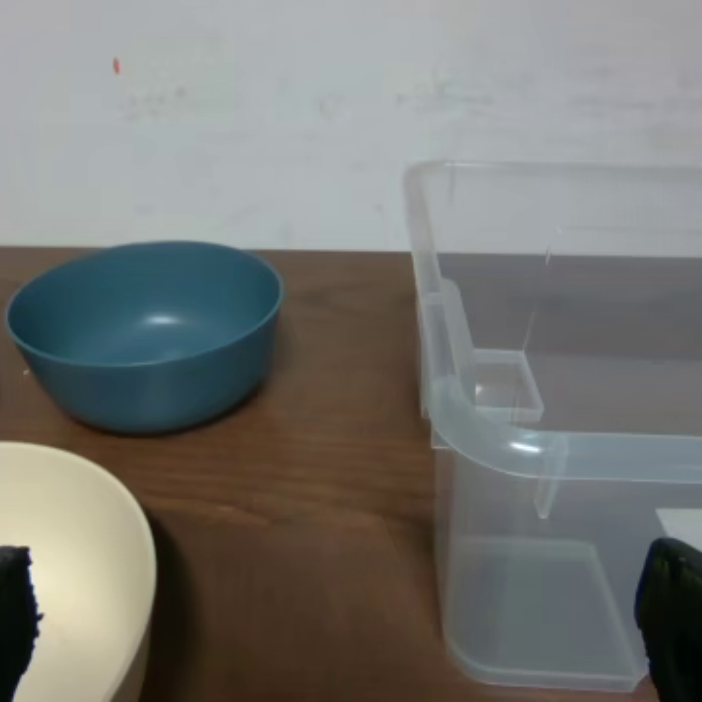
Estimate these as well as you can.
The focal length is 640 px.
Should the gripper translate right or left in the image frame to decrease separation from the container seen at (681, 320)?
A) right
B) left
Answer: A) right
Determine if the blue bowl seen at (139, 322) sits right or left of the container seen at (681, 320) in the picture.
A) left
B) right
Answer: A) left
